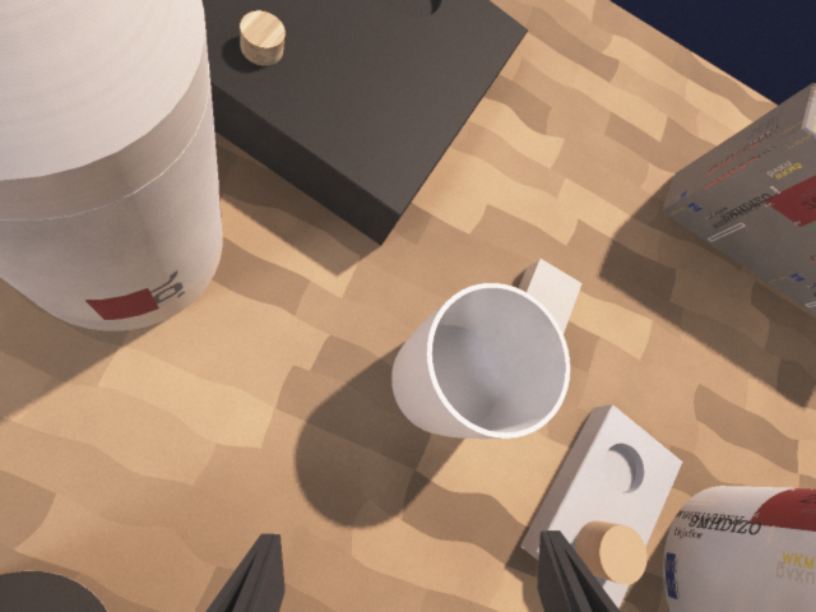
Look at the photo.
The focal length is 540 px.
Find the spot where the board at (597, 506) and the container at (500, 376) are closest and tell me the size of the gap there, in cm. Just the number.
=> 3.6
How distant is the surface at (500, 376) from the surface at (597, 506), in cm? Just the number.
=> 5.7
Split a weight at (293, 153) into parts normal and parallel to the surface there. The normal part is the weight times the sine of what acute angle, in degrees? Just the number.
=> 0
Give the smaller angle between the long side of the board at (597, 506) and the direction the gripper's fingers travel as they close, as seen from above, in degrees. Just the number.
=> 53
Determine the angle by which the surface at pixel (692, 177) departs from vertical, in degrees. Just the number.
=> 0
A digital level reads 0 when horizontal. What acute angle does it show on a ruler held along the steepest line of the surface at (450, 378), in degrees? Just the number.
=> 0
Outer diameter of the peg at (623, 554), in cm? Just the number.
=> 1.8
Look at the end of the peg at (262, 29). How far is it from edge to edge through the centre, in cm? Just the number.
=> 1.4
